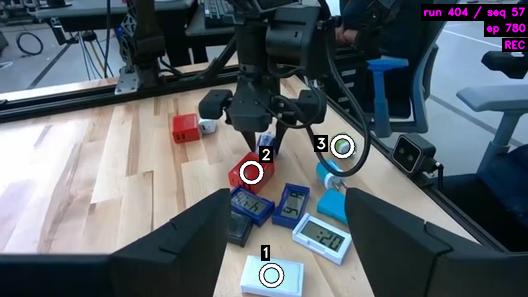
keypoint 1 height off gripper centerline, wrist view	Down 6.2 inches.
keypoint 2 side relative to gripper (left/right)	Left.
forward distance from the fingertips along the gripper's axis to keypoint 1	4.6 inches.
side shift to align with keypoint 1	Left 0.2 inches.
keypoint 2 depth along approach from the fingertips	9.8 inches.
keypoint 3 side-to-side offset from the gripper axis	Right 4.2 inches.
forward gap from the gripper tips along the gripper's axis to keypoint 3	11.7 inches.
